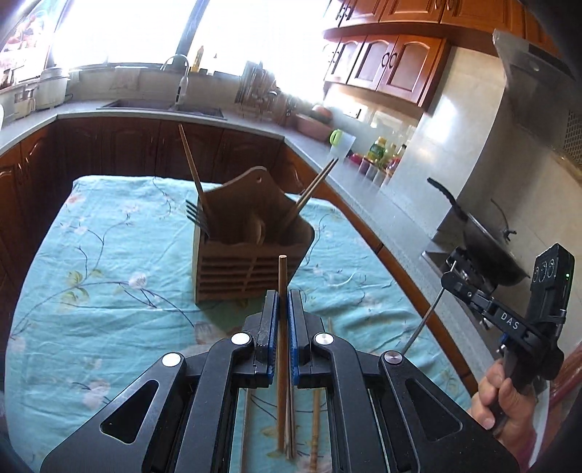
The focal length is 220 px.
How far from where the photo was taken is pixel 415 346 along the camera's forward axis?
353mm

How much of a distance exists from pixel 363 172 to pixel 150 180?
1.013m

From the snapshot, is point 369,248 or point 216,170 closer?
point 369,248

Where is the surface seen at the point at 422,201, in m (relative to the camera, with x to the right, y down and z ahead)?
(0.580, -0.152, 0.778)

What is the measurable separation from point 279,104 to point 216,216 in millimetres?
1490

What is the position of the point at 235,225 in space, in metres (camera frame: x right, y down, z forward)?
(-0.057, -0.017, 0.284)

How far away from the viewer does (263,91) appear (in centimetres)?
129.7

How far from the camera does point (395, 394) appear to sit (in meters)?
0.046

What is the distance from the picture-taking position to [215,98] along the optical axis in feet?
4.409

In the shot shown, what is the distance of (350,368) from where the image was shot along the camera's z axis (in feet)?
0.198

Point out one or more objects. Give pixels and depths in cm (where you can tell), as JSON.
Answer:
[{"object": "turquoise floral cloth", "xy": [109, 291], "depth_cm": 24.4}, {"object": "brown wooden chopstick", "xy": [282, 277], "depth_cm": 13.1}, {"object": "light wooden chopstick", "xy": [191, 163]}, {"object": "metal fork", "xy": [199, 217], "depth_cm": 22.1}, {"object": "shaft", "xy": [426, 320]}]

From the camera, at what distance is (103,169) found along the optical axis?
94.2 cm

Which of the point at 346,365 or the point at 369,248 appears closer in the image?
the point at 346,365

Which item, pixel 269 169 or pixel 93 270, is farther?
pixel 269 169

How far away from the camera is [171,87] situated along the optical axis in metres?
1.186

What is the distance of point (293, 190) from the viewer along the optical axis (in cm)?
109.0

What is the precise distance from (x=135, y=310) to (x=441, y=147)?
1.050 metres
